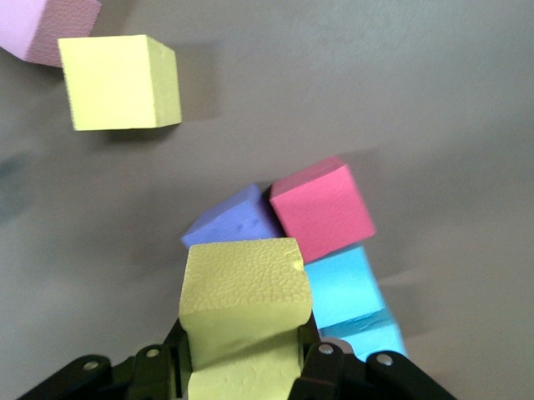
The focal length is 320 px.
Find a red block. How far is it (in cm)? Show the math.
Position in the image: (318, 203)
Edge pixels: (283, 226), (358, 193)
Size in the image = √((358 − 283)² + (226 − 193)²) = 82 px
Real size ≈ 6.0 cm
Depth = focal length × real size ÷ size in the image = 320 × 6.0 ÷ 82 = 23.4 cm
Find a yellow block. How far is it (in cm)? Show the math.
Position in the image: (121, 78)
Edge pixels: (67, 84), (177, 80)
Size in the image = √((177 − 67)² + (84 − 80)²) = 110 px
Real size ≈ 8.0 cm
Depth = focal length × real size ÷ size in the image = 320 × 8.0 ÷ 110 = 23.3 cm
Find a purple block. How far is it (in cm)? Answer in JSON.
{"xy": [32, 24], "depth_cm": 21.3}
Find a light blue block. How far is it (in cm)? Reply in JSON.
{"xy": [345, 292], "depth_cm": 25.4}
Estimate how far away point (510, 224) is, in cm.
29.8
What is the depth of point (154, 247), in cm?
31.7
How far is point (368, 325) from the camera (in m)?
0.25
